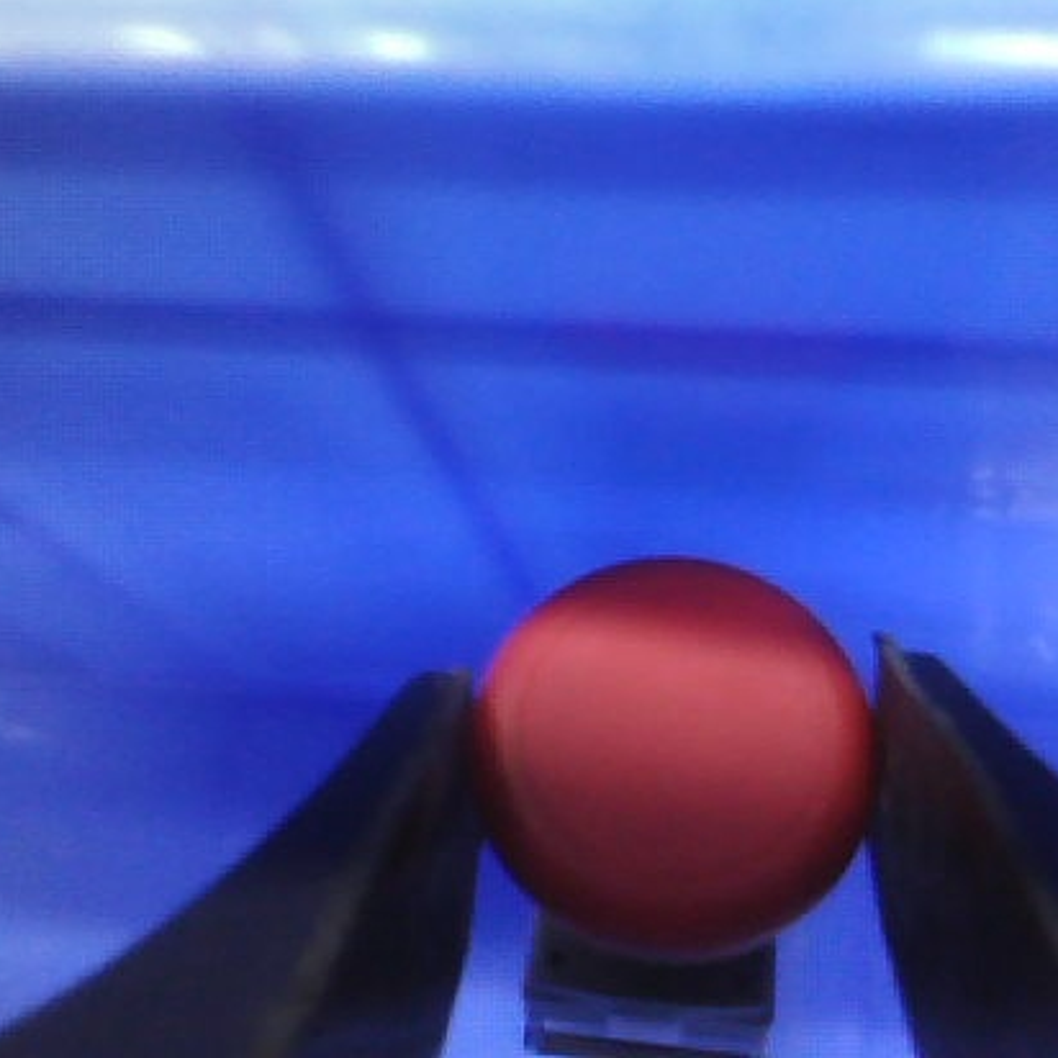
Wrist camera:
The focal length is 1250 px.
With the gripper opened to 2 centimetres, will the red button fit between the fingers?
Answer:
No
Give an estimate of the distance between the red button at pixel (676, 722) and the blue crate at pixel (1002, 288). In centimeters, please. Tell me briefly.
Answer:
The distance is about 4.3 centimetres.
